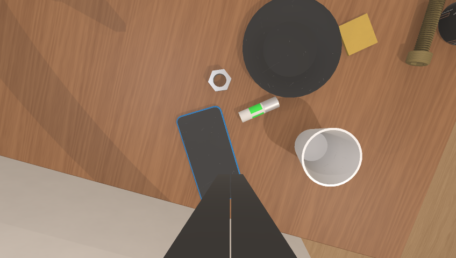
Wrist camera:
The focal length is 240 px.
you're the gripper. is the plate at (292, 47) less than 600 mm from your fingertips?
Yes.
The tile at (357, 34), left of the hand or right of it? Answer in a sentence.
With the gripper as reference, the tile at (357, 34) sits to the right.
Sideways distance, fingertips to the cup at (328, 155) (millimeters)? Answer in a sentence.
To line the gripper up with the cup at (328, 155), it needs to move 160 mm to the right.
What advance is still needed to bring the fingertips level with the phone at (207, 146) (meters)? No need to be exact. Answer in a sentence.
The approach depth from the fingertips to the phone at (207, 146) is about 0.26 m.
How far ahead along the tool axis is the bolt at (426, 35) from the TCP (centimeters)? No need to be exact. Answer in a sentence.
Along the gripper's pointing direction, the bolt at (426, 35) lies ahead of the fingertips by 25 cm.
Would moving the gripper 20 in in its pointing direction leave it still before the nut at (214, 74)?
No.
